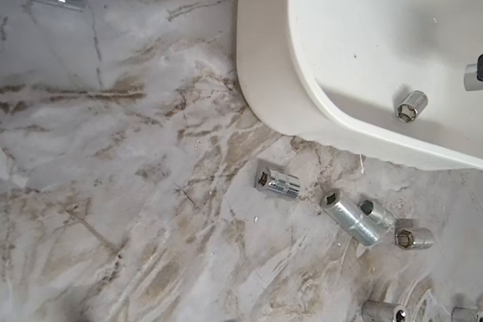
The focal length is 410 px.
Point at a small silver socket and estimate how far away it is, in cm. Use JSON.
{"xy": [272, 180], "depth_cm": 25.2}
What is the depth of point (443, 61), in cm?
36.7
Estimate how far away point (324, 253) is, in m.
0.289
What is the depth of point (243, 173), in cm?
25.9
